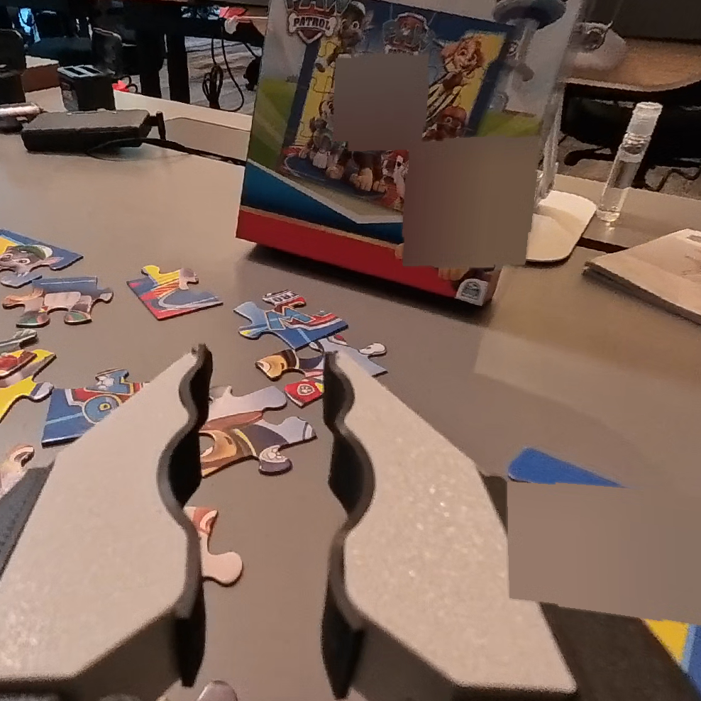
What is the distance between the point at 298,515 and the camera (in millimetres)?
224

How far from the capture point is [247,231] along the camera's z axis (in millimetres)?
414

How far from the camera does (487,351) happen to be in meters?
0.34

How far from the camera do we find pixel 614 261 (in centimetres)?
44.5

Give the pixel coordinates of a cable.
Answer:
[174,144]

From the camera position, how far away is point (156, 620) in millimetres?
63

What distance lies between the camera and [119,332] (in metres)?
0.32

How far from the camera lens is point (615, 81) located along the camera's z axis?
0.37 m
